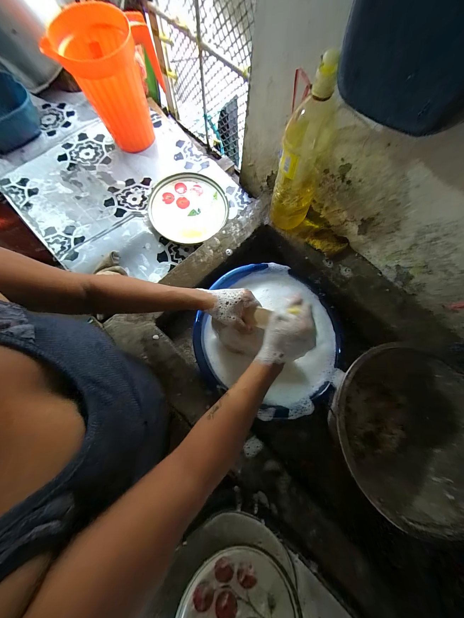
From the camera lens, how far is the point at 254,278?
1.798 ft

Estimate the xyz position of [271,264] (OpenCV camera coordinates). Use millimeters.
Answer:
(102, -115, 542)

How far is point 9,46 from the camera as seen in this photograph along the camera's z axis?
0.619m

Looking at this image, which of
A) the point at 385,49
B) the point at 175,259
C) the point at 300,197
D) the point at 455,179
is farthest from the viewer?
the point at 175,259

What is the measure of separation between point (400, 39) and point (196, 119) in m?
0.658

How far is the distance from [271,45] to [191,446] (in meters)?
0.680

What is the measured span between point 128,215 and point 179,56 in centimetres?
47.3

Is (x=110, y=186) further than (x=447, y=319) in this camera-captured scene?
Yes

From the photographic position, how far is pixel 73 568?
144mm

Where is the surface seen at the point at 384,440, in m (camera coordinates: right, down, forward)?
(0.380, 0.326, 0.519)

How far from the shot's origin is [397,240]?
17.49 inches

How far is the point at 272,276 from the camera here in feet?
1.800

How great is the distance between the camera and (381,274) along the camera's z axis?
0.527 m

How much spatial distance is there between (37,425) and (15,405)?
0.90 inches

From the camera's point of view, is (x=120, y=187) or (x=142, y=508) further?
(x=120, y=187)

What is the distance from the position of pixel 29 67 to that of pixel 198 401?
112.1 centimetres

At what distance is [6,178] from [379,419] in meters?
1.232

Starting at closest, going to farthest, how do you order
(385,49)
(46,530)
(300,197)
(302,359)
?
(46,530) < (385,49) < (300,197) < (302,359)

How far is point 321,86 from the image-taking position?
0.952 feet

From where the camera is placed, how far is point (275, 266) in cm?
54.3

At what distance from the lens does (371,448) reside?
50.9 cm

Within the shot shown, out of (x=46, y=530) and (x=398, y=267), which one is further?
(x=398, y=267)

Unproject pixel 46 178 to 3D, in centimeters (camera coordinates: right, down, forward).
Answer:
(-54.3, -38.1, 61.0)
